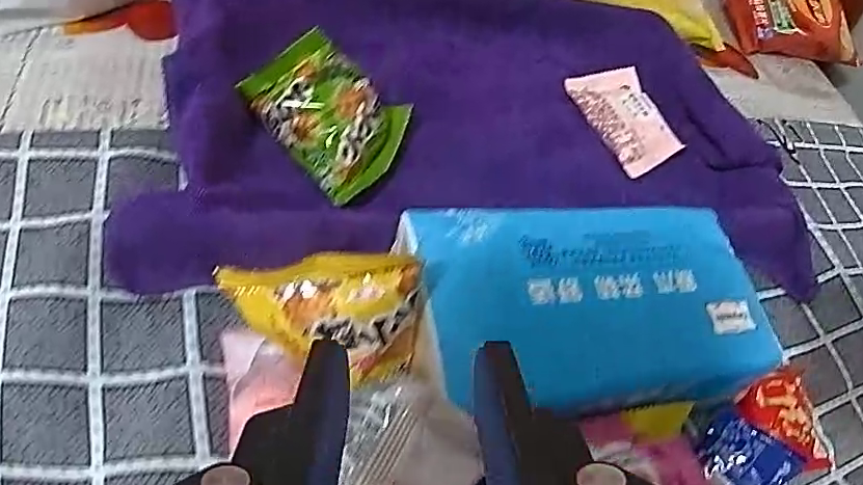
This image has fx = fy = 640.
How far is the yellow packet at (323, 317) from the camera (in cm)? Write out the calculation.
True span ≈ 6.0 cm
Edge pixels: (240, 315), (416, 321)
Apparent span = √((416 − 240)² + (321 − 315)²) = 176 px
Depth = focal length × true span ÷ apparent span = 640 × 6.0 ÷ 176 = 21.8 cm
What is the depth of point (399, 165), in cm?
33.0
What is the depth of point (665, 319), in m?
0.23
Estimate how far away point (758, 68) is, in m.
0.53
